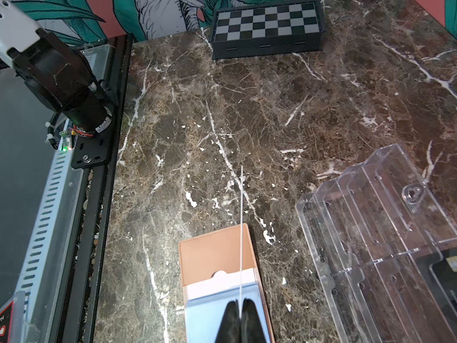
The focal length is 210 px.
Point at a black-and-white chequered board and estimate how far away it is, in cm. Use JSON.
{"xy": [284, 19], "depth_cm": 45.6}
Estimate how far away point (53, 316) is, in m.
0.283
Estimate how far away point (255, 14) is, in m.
0.479
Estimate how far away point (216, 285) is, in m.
0.271
